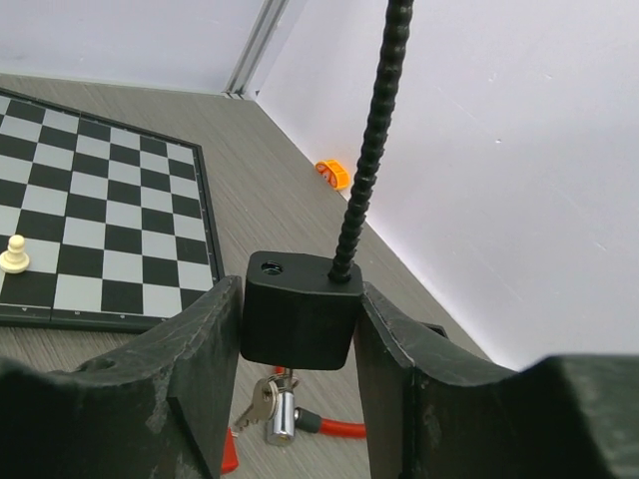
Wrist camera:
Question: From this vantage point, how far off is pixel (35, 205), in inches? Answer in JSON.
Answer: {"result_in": 15.5}

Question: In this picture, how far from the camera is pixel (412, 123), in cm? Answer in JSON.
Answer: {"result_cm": 70.3}

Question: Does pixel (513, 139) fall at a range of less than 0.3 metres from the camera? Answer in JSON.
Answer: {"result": false}

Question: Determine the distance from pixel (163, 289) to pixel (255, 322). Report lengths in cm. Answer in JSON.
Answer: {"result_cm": 30.9}

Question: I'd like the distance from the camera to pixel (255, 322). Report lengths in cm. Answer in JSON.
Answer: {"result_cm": 12.6}

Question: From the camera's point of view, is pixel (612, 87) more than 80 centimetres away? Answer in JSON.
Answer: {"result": false}

